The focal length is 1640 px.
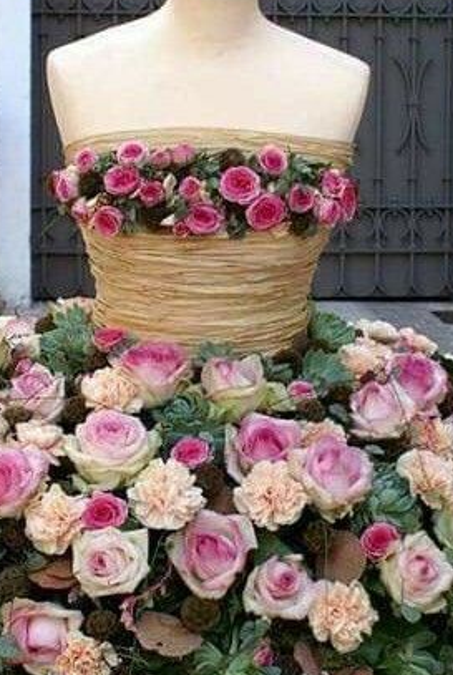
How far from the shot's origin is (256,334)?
81.4 inches

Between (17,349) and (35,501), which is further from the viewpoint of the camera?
(17,349)

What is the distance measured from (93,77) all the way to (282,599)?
0.77 m

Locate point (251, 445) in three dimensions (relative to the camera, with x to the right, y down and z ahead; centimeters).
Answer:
(3, 12, 184)

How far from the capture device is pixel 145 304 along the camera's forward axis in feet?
6.80

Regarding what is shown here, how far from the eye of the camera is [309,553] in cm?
181

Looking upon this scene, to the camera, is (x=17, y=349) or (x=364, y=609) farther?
(x=17, y=349)

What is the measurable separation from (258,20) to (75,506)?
748 millimetres

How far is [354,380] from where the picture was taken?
2021mm

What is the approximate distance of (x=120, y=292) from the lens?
210cm

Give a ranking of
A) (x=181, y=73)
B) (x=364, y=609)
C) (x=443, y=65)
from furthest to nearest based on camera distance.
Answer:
1. (x=443, y=65)
2. (x=181, y=73)
3. (x=364, y=609)

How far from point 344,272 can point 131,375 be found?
6.85 metres

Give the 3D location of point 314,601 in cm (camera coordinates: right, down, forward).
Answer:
(9, 28, 176)

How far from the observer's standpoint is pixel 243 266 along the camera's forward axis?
2.04 meters

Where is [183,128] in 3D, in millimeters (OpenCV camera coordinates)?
(-54, -261, 2056)

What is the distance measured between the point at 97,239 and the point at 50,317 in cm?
19

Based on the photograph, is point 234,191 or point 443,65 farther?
point 443,65

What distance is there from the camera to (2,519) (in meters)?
1.82

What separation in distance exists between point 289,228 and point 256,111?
0.52 ft

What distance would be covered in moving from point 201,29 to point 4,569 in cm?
75

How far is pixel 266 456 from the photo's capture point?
1.83m

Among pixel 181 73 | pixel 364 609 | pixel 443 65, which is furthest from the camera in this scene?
pixel 443 65

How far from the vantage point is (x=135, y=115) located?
2.09m
